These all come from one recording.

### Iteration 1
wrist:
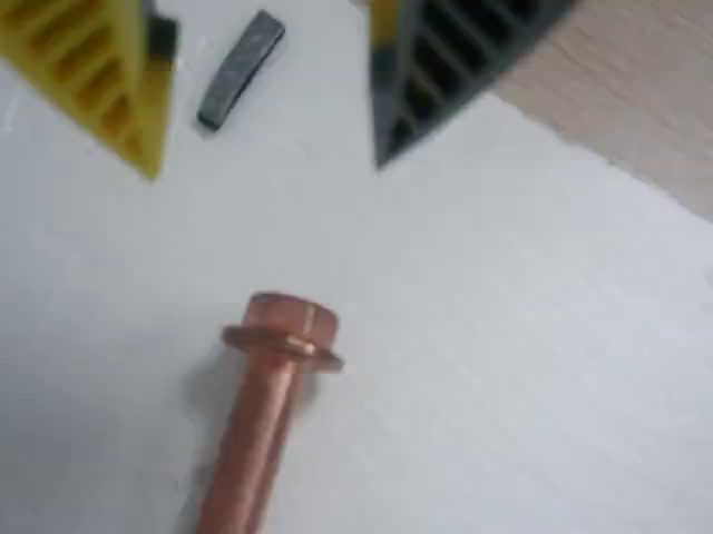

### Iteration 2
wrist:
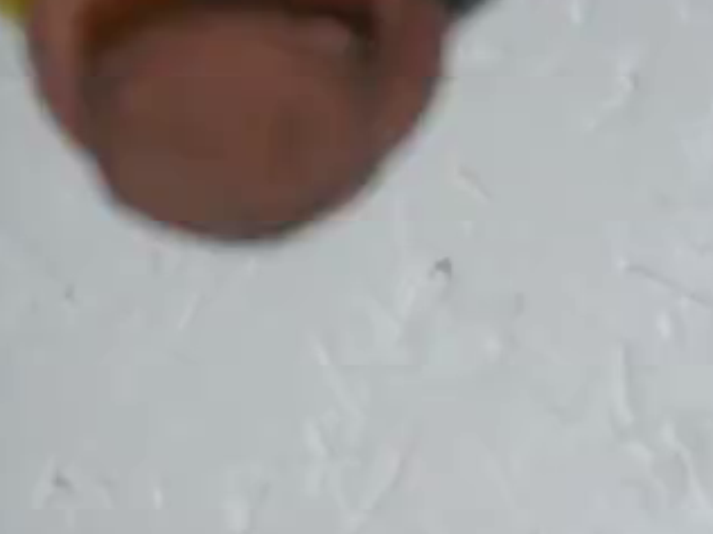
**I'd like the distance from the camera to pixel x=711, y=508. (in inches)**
10.5 inches

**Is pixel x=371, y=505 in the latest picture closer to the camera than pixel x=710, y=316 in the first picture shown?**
No


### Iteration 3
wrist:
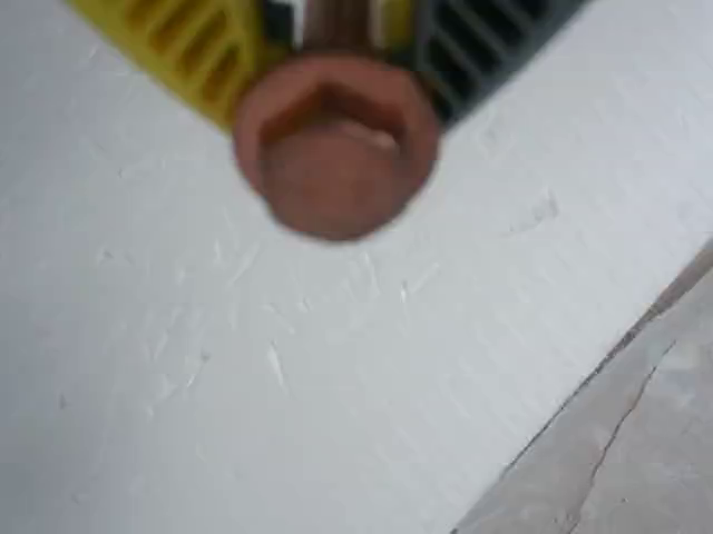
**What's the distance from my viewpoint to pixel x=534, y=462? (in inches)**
10.6 inches


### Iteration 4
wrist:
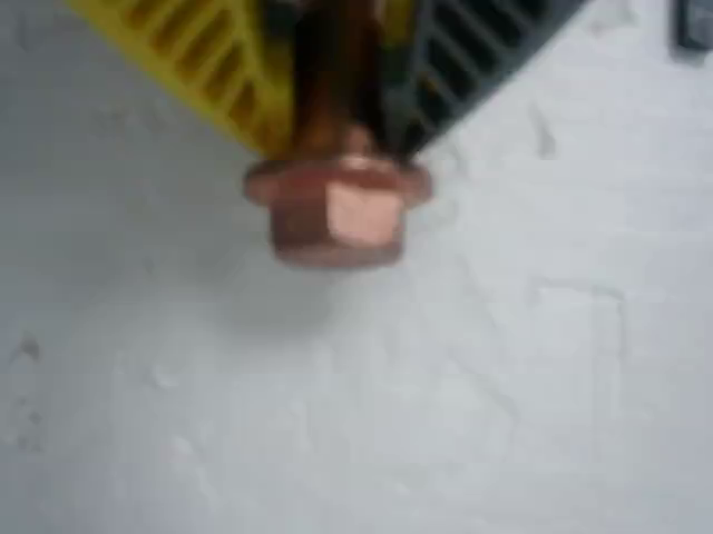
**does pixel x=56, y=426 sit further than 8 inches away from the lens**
No

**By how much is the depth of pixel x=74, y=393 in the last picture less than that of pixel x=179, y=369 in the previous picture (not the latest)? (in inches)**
6.4 inches

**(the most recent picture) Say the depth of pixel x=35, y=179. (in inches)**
5.1 inches

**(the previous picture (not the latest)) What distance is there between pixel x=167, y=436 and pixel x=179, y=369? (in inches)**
1.5 inches

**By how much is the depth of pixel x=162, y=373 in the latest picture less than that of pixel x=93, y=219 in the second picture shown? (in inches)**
5.1 inches

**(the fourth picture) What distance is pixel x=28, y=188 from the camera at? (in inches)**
5.1 inches

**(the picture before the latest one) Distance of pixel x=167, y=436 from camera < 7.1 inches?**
No

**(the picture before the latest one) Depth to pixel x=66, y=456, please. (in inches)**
11.3 inches

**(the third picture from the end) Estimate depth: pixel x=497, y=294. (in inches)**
10.4 inches

